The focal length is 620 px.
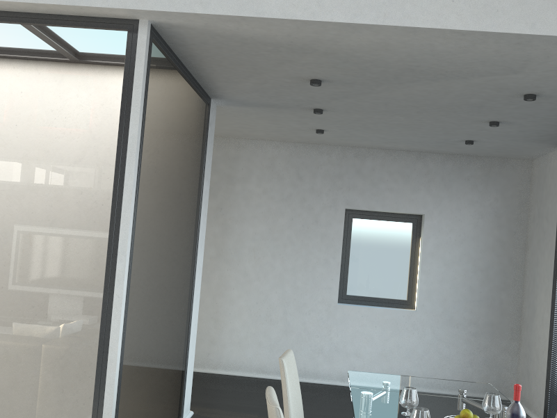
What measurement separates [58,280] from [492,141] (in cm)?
432

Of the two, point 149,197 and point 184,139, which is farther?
point 184,139

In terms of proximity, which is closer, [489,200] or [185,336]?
[185,336]

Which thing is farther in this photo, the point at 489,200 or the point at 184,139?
the point at 489,200

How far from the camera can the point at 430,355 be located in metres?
6.83

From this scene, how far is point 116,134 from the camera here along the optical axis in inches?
134

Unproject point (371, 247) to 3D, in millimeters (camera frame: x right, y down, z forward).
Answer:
(1090, 447, 7170)

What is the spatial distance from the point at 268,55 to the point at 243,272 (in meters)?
3.63

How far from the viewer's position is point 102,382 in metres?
3.32

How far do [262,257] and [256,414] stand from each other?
2.04 meters

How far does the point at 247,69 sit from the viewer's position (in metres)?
4.24

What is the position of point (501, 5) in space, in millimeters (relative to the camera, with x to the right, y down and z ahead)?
(1132, -1033, 3121)

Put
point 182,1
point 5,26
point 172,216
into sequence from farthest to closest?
point 172,216 → point 5,26 → point 182,1

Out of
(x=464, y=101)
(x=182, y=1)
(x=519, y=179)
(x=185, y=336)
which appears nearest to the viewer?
(x=182, y=1)

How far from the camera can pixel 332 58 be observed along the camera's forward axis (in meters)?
3.80

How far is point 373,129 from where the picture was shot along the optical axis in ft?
19.3

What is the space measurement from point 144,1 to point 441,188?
4.54m

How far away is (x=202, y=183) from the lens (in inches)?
202

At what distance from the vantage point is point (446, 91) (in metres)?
4.32

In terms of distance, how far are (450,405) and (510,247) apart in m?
3.94

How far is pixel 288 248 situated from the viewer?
23.1 ft

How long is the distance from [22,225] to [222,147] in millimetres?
3909

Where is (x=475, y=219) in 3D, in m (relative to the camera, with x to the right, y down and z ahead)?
(2.22, 0.12, 6.88)
